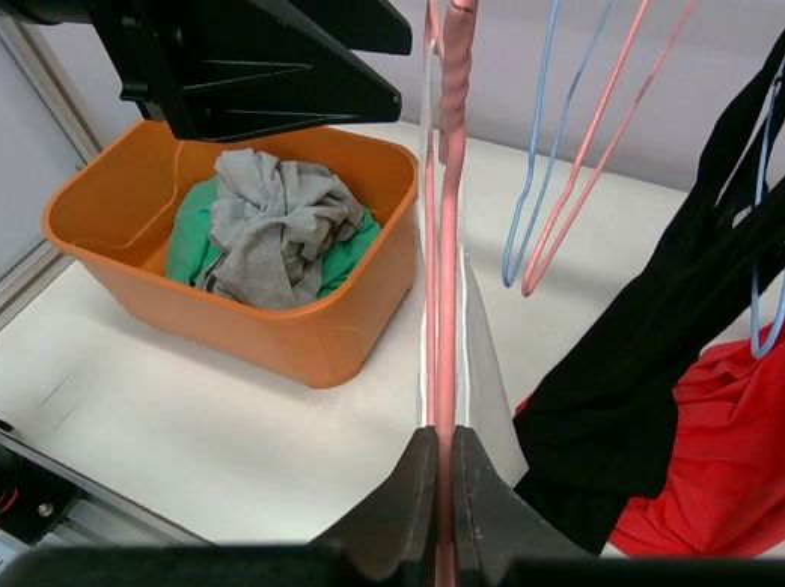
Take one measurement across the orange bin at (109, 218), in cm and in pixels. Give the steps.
Real size ≈ 39.7 cm
Edges: (89, 165), (410, 287)
Size in pixels = √((410 - 89)² + (287 - 165)²) = 343 px
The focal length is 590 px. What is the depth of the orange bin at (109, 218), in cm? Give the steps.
Distance = focal length · real size / size in pixels = 590 · 39.7 / 343 = 68.3 cm
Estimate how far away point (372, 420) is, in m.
0.662
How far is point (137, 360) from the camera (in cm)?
72.3
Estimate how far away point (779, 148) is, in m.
0.765
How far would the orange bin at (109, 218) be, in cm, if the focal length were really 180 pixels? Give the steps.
Distance = focal length · real size / size in pixels = 180 · 39.7 / 343 = 20.8 cm
